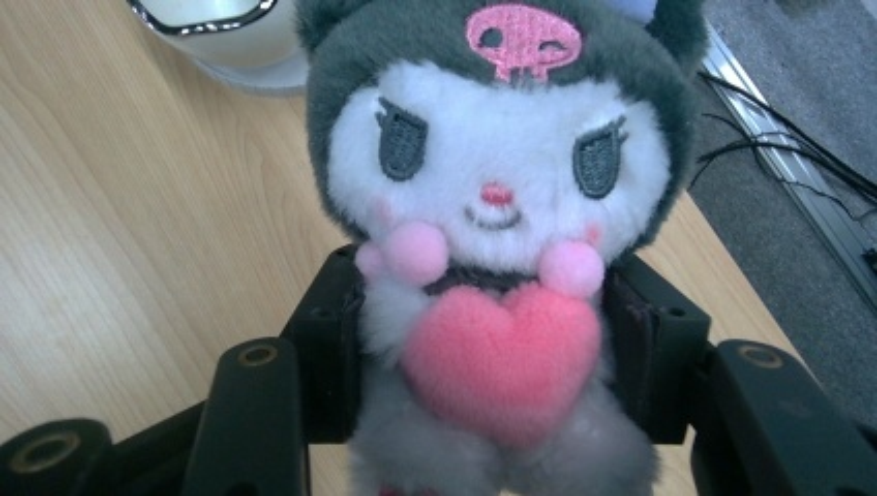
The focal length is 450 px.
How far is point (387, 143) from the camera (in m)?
0.073
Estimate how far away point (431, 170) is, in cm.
7.3
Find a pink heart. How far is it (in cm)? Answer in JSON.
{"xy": [497, 356], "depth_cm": 7.1}
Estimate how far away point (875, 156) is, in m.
1.134
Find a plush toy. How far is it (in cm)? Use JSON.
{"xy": [501, 108], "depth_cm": 7.1}
